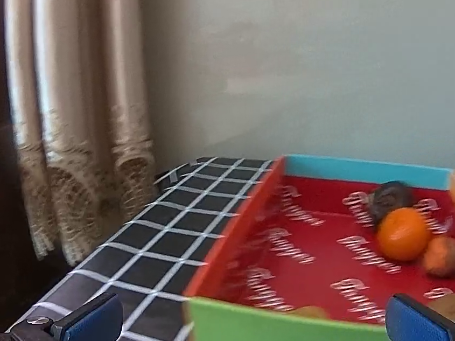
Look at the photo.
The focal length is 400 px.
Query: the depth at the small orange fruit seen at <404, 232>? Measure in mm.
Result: about 297 mm
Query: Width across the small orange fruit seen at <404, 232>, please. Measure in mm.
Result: about 41 mm
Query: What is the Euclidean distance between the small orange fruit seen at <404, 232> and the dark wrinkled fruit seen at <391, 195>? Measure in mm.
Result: about 65 mm
